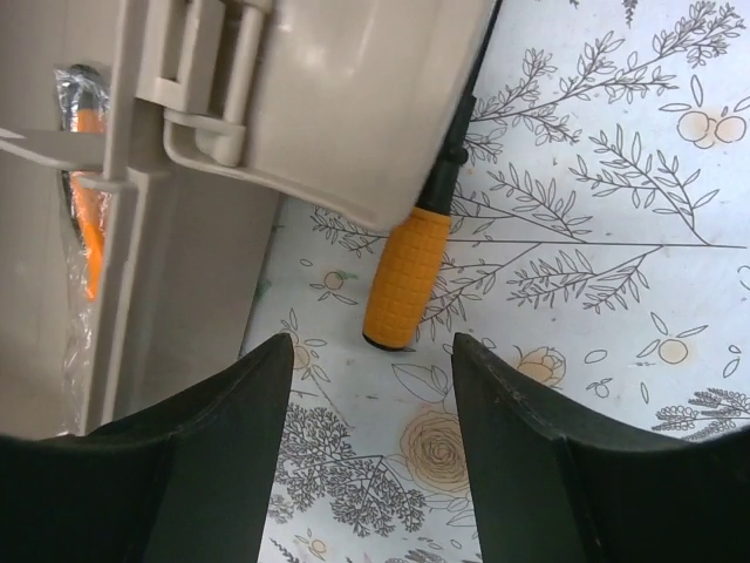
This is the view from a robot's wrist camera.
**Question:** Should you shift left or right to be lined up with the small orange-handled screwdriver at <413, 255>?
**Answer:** right

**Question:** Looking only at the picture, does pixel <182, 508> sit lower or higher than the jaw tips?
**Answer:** Lower.

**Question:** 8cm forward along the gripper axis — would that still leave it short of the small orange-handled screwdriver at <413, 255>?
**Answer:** No.

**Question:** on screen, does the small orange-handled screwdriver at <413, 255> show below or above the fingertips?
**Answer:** Above.

